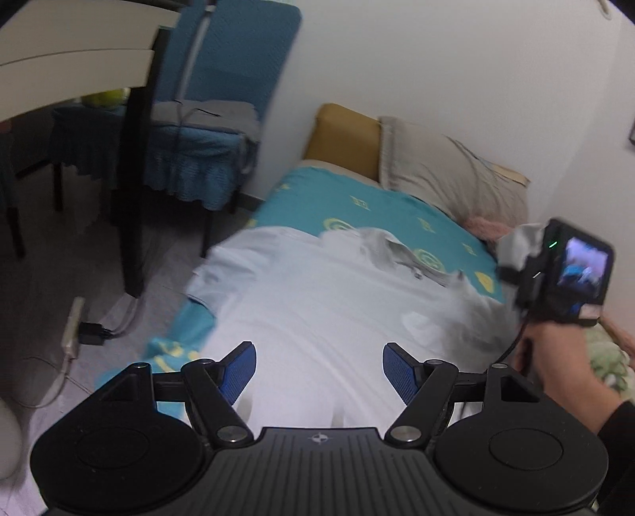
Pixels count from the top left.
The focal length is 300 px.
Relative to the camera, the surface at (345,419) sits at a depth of 9.5 inches.
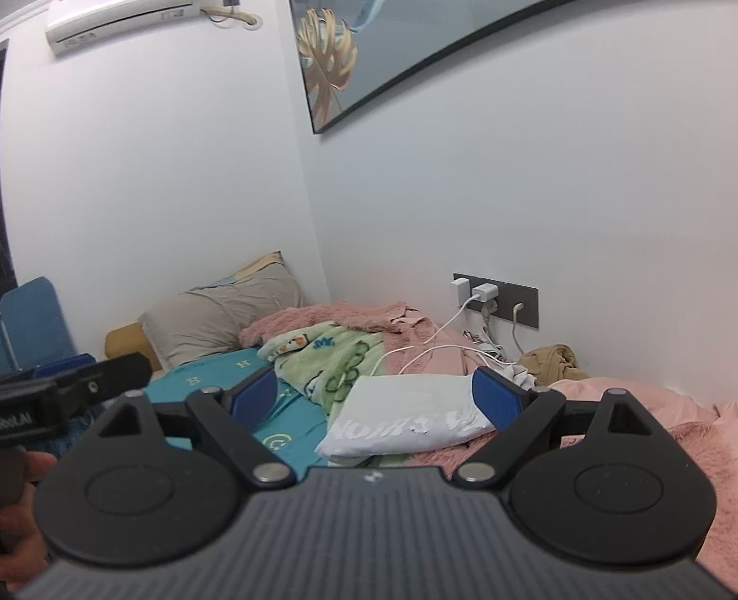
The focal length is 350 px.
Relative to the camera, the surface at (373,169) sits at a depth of 39.8 inches.
